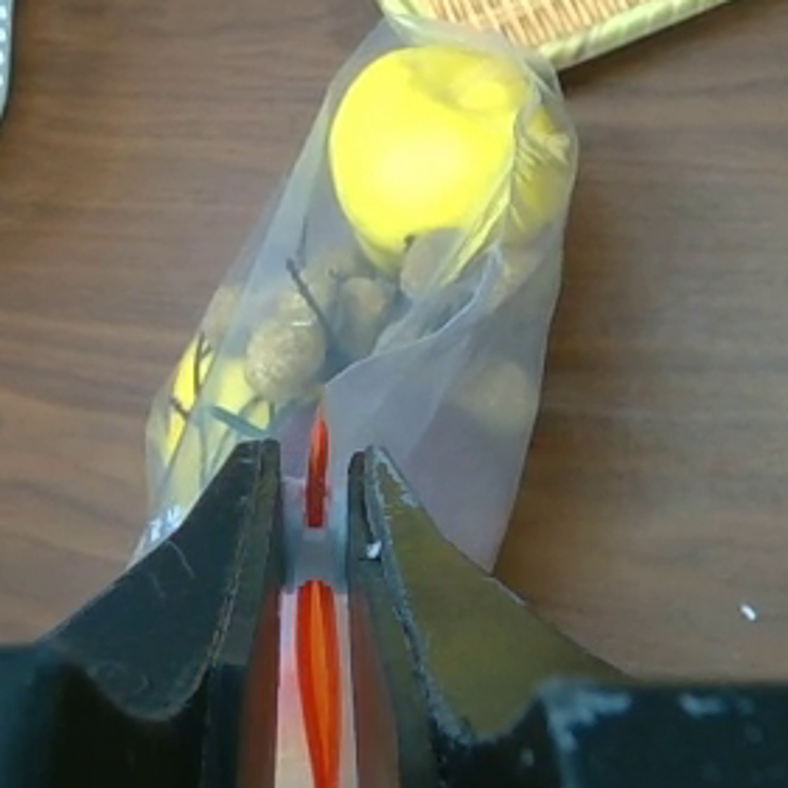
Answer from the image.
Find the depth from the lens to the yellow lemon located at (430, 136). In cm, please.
33.0
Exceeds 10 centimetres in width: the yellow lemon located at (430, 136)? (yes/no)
No.
